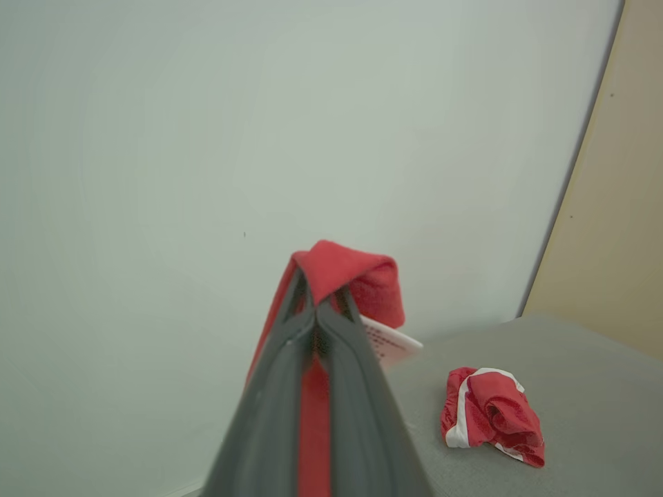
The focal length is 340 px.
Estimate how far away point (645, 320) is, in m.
1.056
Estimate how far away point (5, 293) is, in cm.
41.0
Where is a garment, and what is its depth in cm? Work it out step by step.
Location: (490, 415)
Edges: (490, 444), (507, 372)
Apparent size = √((507 - 490)² + (444 - 372)²) = 74 px
True size ≈ 12.5 cm
Distance = focal length × true size / apparent size = 340 × 12.5 / 74 = 57.4 cm
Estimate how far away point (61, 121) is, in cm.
40.0
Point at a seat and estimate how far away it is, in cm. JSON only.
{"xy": [601, 386], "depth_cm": 78.5}
